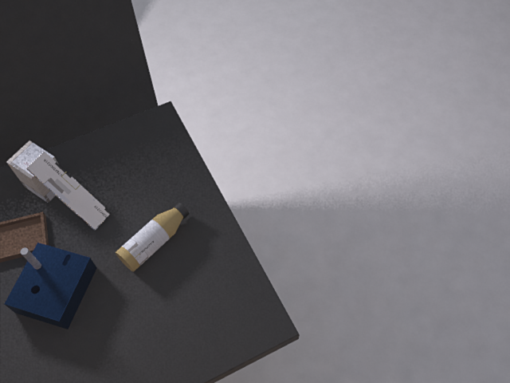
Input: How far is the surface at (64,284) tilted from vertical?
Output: 90 deg
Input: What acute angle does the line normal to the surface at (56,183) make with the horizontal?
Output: 52 deg
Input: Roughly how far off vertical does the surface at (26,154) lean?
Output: 90 deg
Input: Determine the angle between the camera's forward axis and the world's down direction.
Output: 30 deg
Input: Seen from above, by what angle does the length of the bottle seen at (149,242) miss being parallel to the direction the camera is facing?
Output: 43 deg
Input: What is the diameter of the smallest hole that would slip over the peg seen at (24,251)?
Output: 12 mm
